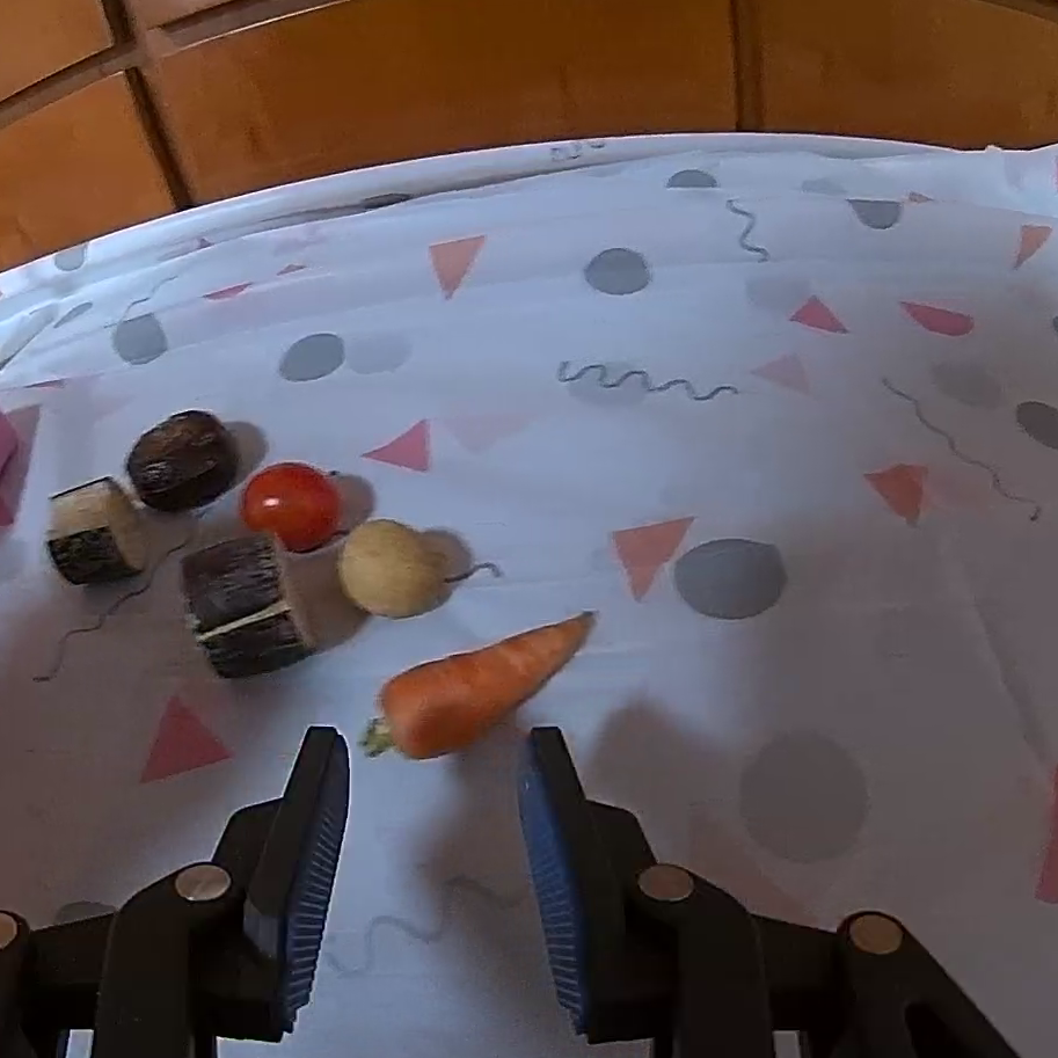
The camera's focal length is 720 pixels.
Of the two, the small red fruit at 296,503 and the small tan fruit at 392,570, which is closest to the camera?
Answer: the small tan fruit
Does the small tan fruit at 392,570 surpass 0.01 metres in width?
Answer: yes
What distance separates the small tan fruit at 392,570 from the small red fruit at 296,503 (meters)?
Answer: 0.046 metres
